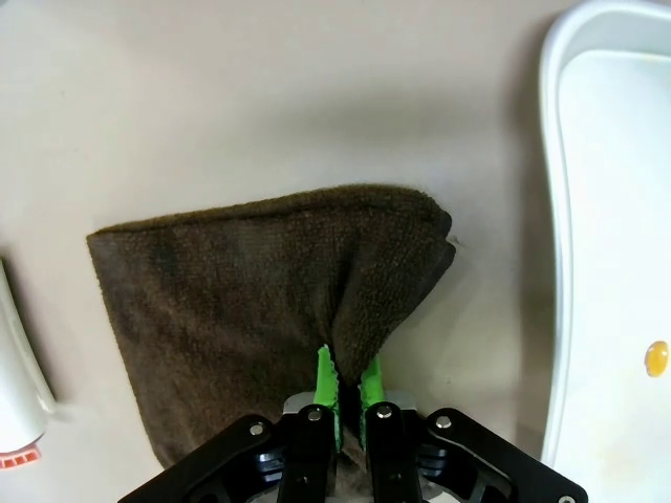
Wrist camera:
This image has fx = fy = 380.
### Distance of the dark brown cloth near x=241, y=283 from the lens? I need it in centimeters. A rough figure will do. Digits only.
15

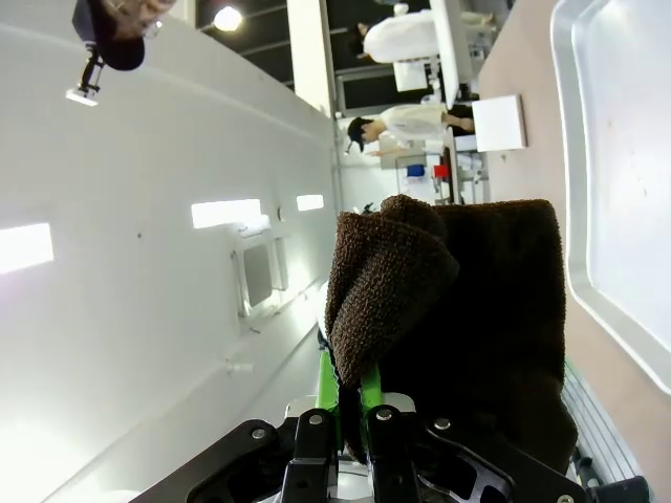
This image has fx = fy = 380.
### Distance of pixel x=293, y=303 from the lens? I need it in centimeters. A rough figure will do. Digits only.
417

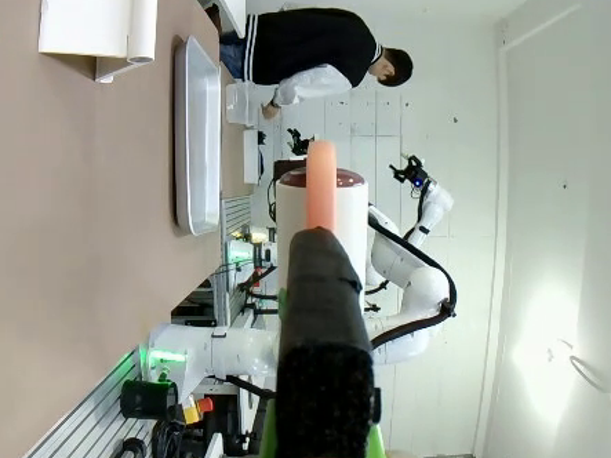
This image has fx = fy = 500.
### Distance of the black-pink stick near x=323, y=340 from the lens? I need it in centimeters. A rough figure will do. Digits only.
9

